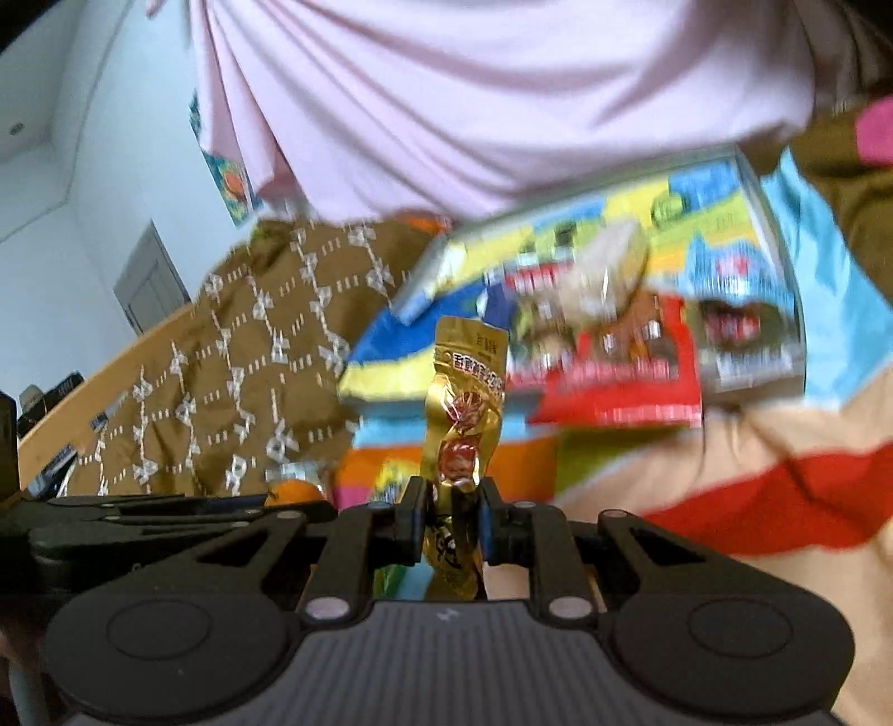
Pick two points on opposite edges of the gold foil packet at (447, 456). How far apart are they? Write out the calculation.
Actual span ≈ 2.2 cm
Edge pixels: (422, 454), (488, 461)
Span in the image = √((488 − 422)² + (461 − 454)²) = 66 px
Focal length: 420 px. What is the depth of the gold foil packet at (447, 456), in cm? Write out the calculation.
Depth = focal length × actual span ÷ span in the image = 420 × 2.2 ÷ 66 = 14.0 cm
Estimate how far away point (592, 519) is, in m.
0.206
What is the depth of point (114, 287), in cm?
154.8
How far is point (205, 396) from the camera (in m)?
0.436
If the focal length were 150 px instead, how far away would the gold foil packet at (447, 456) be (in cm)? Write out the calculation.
Depth = focal length × actual span ÷ span in the image = 150 × 2.2 ÷ 66 = 5.0 cm
